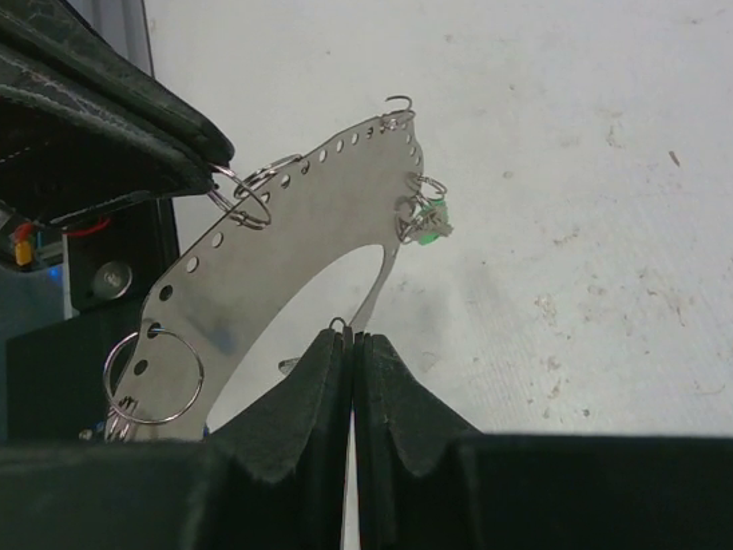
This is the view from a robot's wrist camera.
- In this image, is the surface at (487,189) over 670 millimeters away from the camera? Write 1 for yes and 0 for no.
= 0
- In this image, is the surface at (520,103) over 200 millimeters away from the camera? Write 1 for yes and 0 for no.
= 1
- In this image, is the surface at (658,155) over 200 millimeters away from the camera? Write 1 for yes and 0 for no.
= 1
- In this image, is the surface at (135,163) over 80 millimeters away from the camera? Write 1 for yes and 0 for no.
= 1
